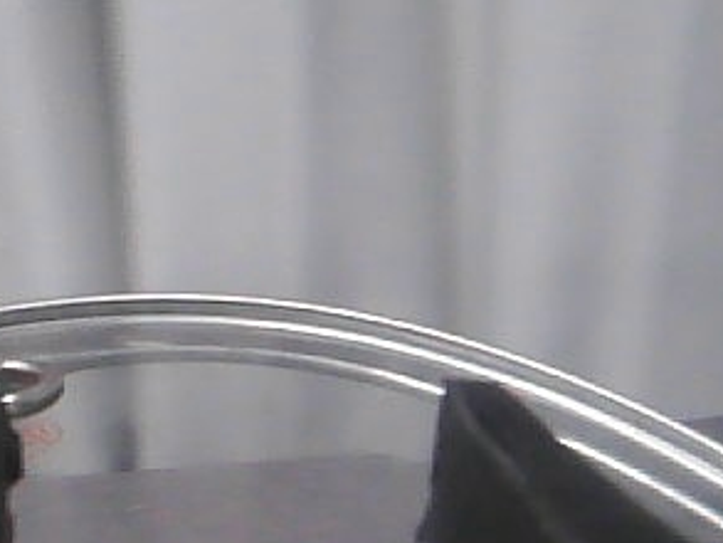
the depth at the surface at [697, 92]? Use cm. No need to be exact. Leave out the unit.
54
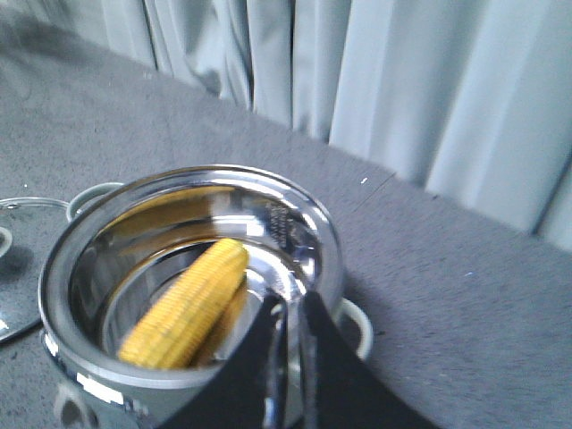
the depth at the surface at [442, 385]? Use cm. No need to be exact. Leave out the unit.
41
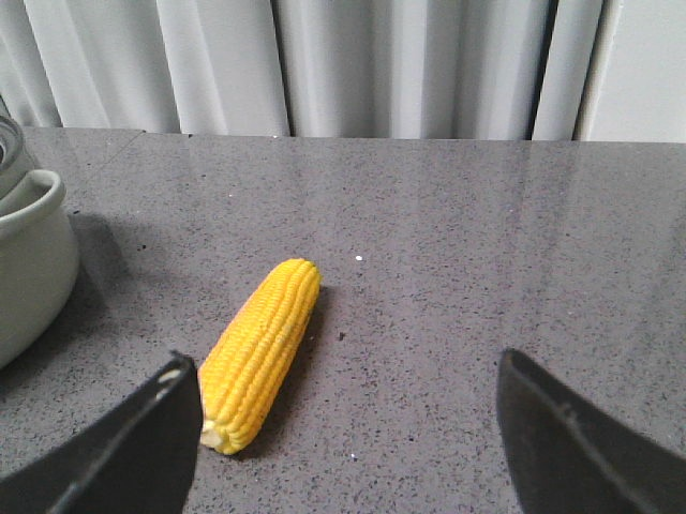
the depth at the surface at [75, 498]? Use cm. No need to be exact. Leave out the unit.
7
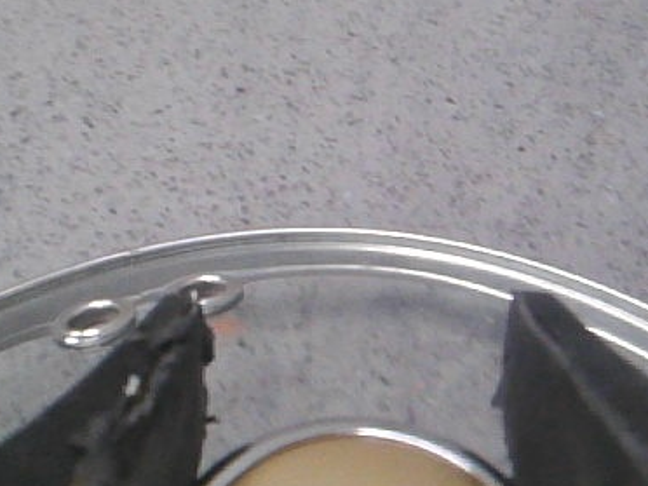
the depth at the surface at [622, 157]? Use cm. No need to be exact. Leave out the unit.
28
